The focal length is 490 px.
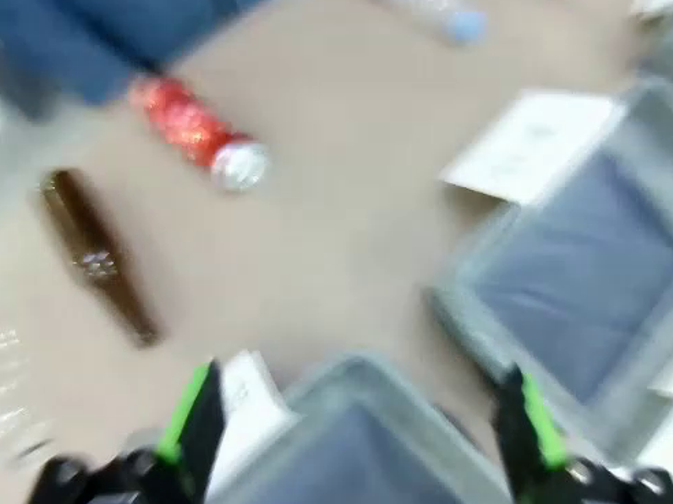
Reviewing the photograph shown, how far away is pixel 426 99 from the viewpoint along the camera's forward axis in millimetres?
493

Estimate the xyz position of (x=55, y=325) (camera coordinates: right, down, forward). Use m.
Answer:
(-0.279, 0.070, 0.432)

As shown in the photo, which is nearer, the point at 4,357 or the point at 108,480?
the point at 108,480

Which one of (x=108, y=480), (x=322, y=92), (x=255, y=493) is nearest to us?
(x=108, y=480)

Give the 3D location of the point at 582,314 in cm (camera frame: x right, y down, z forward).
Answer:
(23.0, 5.7, 42.1)

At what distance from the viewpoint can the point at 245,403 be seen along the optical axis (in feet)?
1.10

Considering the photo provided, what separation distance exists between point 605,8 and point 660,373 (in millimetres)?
460

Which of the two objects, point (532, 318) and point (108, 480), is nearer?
point (108, 480)

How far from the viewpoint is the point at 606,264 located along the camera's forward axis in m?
0.44

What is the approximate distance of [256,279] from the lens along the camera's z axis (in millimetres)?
443

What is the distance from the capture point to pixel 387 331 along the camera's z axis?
1.402 feet

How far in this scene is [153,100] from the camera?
1.539 feet

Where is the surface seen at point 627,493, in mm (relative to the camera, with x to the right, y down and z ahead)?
(62, 50, 83)

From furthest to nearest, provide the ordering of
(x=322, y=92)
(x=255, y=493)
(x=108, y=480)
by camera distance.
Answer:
1. (x=322, y=92)
2. (x=255, y=493)
3. (x=108, y=480)

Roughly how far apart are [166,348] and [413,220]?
257mm

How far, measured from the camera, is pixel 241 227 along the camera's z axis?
457 millimetres

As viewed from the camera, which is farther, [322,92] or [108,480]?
[322,92]

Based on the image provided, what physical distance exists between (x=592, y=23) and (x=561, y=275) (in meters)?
0.34

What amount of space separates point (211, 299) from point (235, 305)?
0.94 inches

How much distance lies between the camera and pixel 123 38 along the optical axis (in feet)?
1.63

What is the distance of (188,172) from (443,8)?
0.35 meters

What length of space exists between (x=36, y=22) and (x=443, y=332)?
0.51 meters

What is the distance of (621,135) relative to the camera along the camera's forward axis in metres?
0.47
